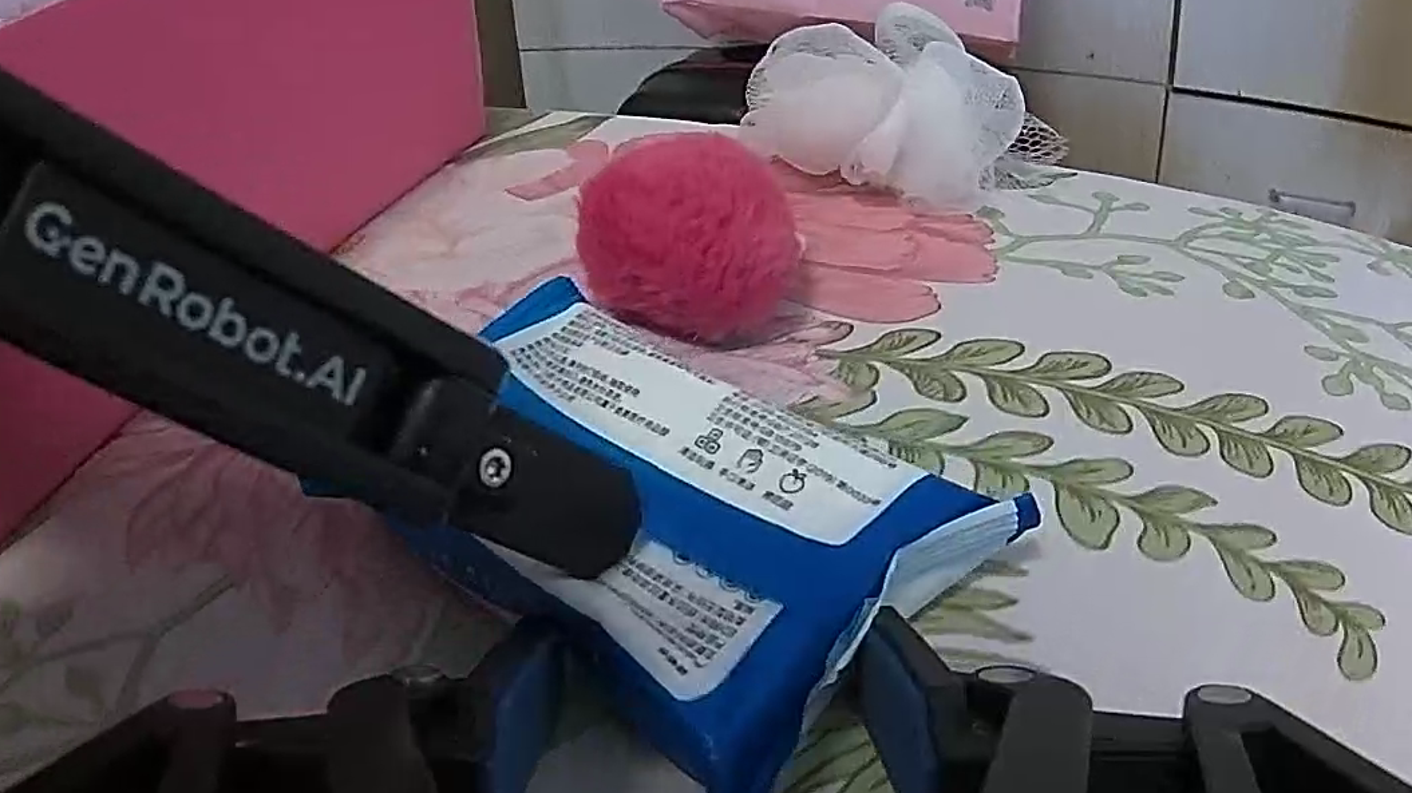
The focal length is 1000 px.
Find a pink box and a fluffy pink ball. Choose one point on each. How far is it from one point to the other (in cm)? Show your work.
Pink box: pixel (260, 40), depth ≈ 25.1 cm
Fluffy pink ball: pixel (688, 234), depth ≈ 24.1 cm
Offset across the image ≈ 13.8 cm
Depth offset = 25.1 - 24.1 = 1.0 cm
Straight-line distance = √(offset across the image² + depth offset²) = √(13.8² + 1.0²) = 13.8 cm
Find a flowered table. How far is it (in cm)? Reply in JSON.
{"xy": [1223, 428], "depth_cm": 21.0}
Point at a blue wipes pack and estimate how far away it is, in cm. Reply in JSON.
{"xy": [755, 535], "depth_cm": 14.7}
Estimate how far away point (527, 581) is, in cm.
14.7
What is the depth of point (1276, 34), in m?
0.801
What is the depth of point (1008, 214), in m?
0.304
